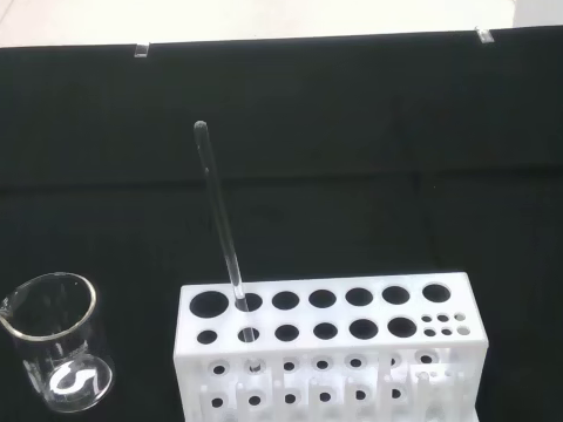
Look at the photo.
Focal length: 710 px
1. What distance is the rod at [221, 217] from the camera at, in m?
roughly 0.496 meters
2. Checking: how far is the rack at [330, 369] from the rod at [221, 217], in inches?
roughly 5.8 inches
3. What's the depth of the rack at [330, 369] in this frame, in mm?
roughly 539 millimeters
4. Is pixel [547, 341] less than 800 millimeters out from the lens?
yes
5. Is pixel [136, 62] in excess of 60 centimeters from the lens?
yes
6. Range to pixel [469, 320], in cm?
roughly 53.2 centimeters
